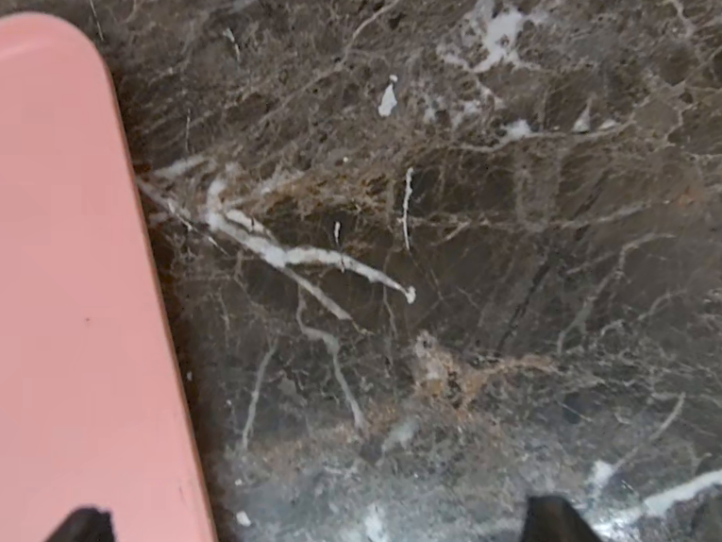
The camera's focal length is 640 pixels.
How far from the spot at pixel column 36, row 112 is the spot at pixel column 330, row 47?
[A] 11.7 cm
[B] 18.0 cm
[A]
How far from the spot at pixel column 593, row 253 is the spot at pixel column 11, row 247?
[A] 31.7 cm
[B] 21.4 cm
[B]
How far from the spot at pixel column 434, row 337 is the spot at pixel column 88, row 416?
[A] 2.7 cm
[B] 27.8 cm
[C] 12.8 cm
[D] 5.9 cm
[C]
What's the camera depth reading for the spot at pixel column 36, row 112?
[A] 71.2 cm
[B] 124.1 cm
[C] 40.8 cm
[D] 23.4 cm
[D]
At what distance from the camera does the spot at pixel column 593, row 253 appear?
[A] 22.8 cm
[B] 12.8 cm
[A]
Checking: how far is the spot at pixel column 88, row 416 from my camera right now?
[A] 41.5 cm
[B] 73.8 cm
[C] 23.4 cm
[D] 13.1 cm
[C]
From where this photo was taken, how far away is the spot at pixel column 587, row 381?
[A] 10.9 cm
[B] 22.8 cm
[B]
